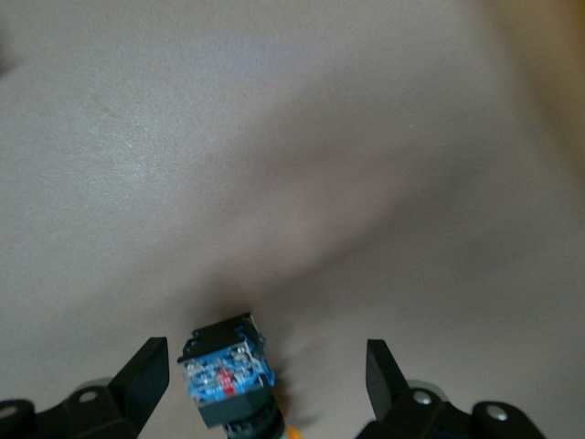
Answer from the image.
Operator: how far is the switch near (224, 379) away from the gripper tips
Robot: About 0.024 m from the switch near (224, 379).
